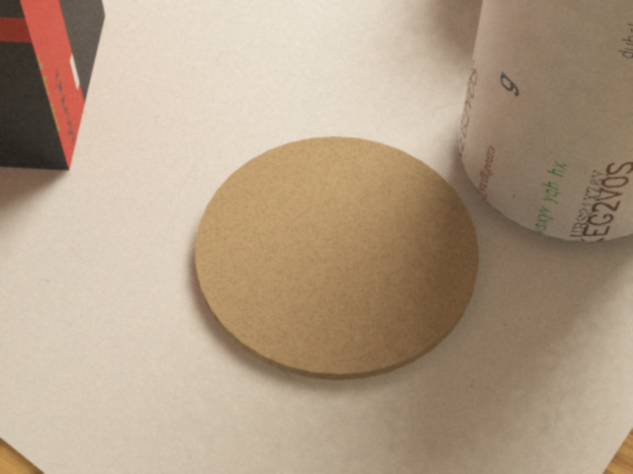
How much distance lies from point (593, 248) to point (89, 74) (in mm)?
178

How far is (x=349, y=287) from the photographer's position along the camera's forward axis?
1.095 feet

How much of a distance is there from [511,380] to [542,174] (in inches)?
2.38

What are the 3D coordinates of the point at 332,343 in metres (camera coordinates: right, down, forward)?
(0.005, 0.031, 0.323)

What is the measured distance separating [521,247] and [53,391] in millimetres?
148

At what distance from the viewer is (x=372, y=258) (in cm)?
34.0

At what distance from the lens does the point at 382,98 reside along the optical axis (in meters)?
0.381

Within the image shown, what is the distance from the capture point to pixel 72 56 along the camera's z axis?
0.357m

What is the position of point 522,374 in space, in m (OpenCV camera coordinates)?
(0.060, 0.040, 0.323)

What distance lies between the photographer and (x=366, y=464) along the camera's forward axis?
0.307m

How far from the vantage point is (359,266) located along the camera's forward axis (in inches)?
13.32

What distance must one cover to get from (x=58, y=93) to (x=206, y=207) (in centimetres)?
5.7

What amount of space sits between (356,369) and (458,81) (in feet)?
0.393

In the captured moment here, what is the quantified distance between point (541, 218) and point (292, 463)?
10.6 cm

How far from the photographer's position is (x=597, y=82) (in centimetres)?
28.5

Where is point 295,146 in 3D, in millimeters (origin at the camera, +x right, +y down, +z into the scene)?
(-7, -30, 364)

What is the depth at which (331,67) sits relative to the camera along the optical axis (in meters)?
0.388

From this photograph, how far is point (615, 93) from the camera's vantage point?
0.287m
